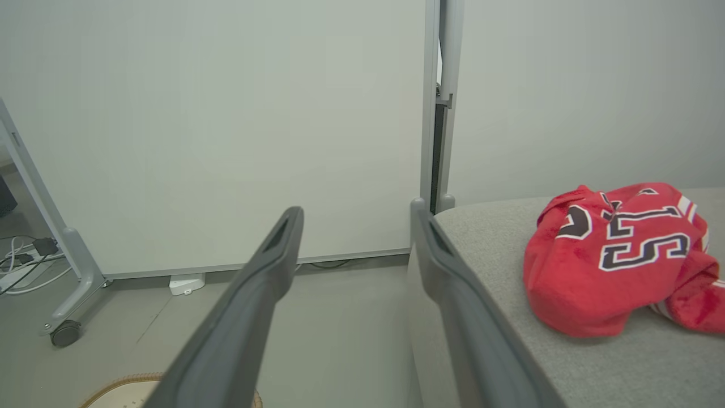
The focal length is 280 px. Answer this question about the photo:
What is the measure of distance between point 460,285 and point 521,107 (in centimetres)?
72.6

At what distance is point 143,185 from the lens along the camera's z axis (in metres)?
0.672

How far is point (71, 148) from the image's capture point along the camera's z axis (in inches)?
24.44

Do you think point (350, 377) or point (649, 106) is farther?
point (649, 106)

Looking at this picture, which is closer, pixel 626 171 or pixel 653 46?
pixel 653 46

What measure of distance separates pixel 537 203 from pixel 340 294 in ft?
1.770

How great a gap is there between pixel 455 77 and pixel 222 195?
0.624 meters

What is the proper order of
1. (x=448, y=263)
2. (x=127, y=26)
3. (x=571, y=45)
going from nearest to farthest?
(x=448, y=263) → (x=127, y=26) → (x=571, y=45)

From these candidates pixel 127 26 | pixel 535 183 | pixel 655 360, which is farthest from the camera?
pixel 535 183

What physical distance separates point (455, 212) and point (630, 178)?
68.4 centimetres

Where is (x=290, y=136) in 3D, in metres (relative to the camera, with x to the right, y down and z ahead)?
(-0.163, -0.150, 0.646)

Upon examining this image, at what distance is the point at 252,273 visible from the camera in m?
0.075

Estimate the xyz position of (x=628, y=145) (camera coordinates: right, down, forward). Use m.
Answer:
(0.722, -0.150, 0.714)

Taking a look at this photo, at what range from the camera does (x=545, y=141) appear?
69.6 centimetres

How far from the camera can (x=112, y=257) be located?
75.7cm

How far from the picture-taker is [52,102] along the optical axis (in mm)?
575

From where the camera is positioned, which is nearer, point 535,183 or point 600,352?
point 600,352

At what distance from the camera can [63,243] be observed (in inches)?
28.08

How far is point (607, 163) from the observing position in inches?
28.97

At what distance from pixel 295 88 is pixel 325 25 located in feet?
0.455

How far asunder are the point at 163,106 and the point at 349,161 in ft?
1.408

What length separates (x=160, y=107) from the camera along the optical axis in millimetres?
598

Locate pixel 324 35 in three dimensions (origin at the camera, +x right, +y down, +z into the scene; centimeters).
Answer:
(-7.4, -33.8, 56.2)
